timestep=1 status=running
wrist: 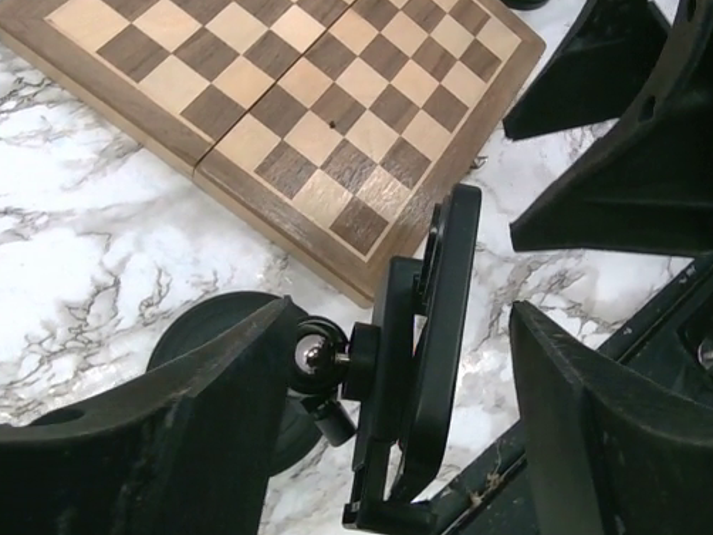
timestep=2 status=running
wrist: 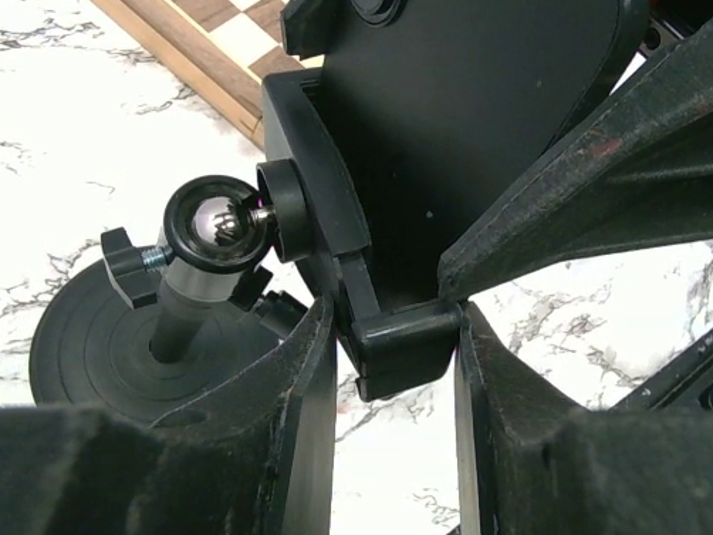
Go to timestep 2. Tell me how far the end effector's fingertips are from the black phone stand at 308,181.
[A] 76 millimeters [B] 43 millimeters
[B]
